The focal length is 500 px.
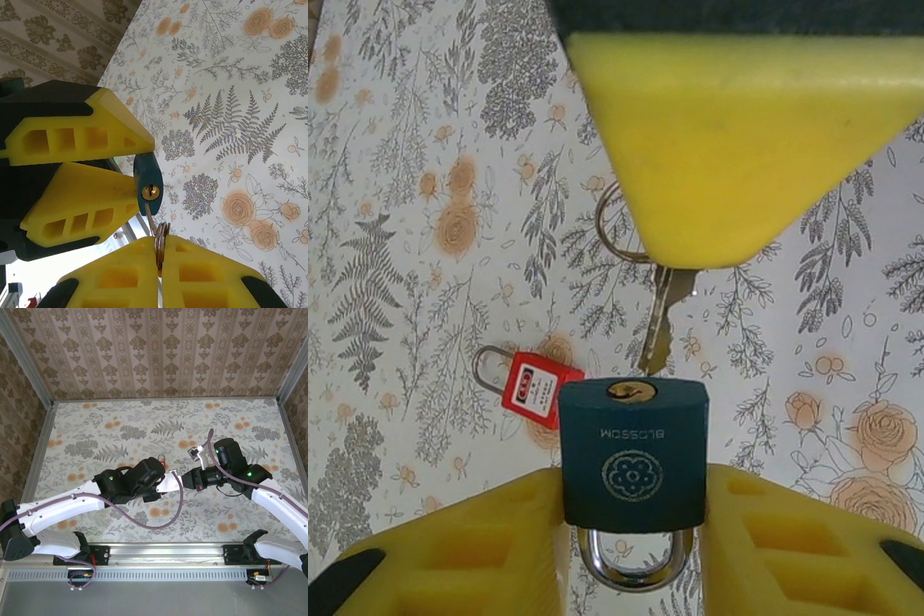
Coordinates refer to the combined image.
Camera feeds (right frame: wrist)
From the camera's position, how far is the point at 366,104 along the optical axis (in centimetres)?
48.1

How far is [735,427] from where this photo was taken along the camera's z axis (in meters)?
0.28

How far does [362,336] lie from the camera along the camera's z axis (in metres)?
0.44

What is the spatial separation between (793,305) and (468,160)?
279mm

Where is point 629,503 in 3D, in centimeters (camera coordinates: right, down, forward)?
(0.2, 3.2, 8.2)

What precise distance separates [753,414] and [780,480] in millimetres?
36

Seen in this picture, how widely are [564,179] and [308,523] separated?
1.246ft

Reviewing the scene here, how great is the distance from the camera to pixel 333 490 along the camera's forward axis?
432 millimetres

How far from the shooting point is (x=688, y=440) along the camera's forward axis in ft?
0.26

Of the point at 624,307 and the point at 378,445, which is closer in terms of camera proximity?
the point at 624,307

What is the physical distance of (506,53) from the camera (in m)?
0.40

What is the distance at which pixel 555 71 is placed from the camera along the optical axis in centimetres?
37.0

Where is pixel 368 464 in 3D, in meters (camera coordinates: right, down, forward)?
(-0.207, 0.130, 0.416)

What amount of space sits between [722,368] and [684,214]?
0.772 feet

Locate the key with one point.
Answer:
[658, 324]

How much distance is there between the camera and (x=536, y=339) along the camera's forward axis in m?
0.35

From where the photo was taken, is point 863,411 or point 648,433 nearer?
point 648,433

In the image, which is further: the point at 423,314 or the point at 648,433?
the point at 423,314
